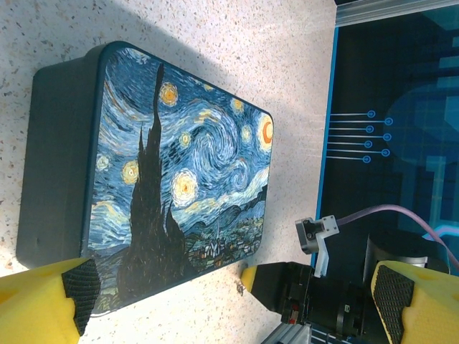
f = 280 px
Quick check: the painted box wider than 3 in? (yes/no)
yes
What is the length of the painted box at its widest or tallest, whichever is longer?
around 7.1 in
